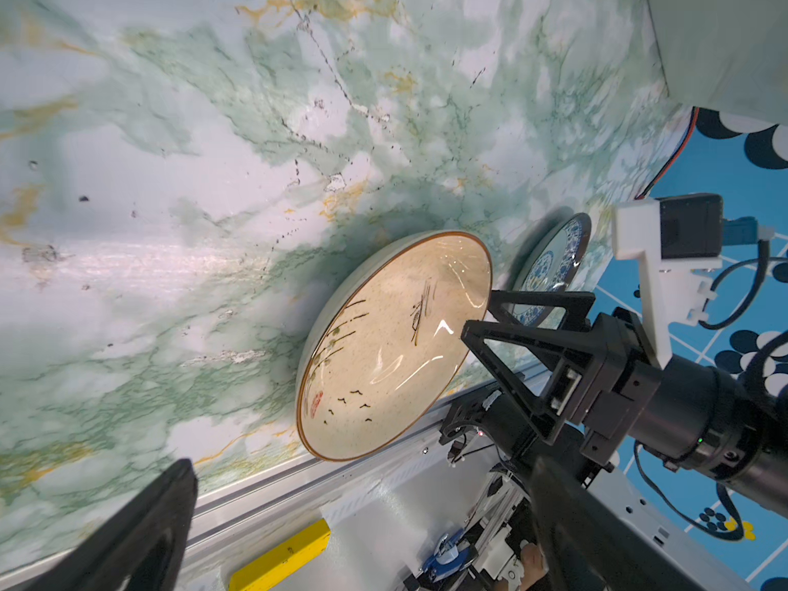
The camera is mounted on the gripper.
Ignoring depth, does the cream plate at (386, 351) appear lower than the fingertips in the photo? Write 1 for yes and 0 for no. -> 0.
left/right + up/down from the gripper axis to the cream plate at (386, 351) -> Go 25 mm right and 84 mm down.
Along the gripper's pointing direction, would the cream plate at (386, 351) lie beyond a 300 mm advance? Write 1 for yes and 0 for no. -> 0
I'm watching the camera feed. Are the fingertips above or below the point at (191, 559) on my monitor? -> The fingertips appear above the point at (191, 559) in the image.
